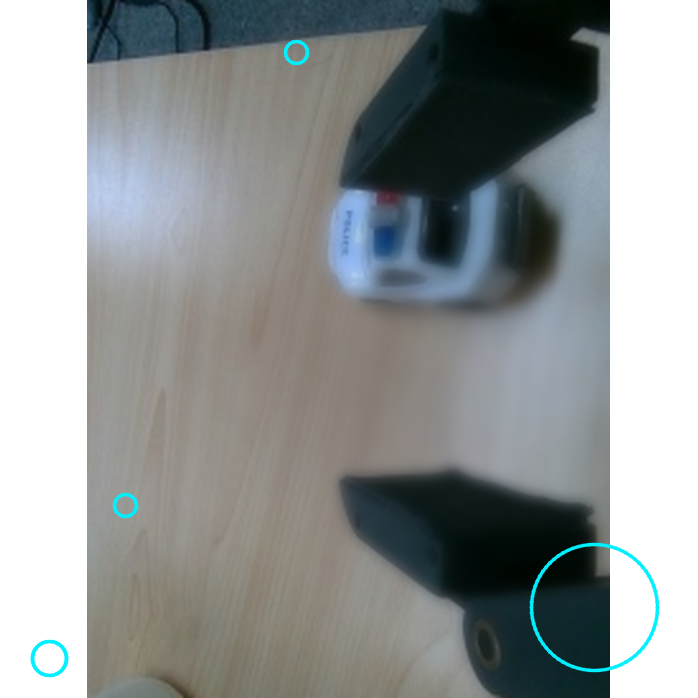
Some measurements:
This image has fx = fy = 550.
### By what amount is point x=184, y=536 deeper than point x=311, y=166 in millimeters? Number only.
40

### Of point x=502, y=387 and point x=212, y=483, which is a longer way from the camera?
point x=212, y=483

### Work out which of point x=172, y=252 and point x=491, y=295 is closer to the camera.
point x=491, y=295

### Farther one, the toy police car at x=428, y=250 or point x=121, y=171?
point x=121, y=171

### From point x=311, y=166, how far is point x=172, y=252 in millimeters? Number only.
86

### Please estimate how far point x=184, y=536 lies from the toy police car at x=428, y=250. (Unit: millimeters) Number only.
183

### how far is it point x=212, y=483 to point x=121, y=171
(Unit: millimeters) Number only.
164

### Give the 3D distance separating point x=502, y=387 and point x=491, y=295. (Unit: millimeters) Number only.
31

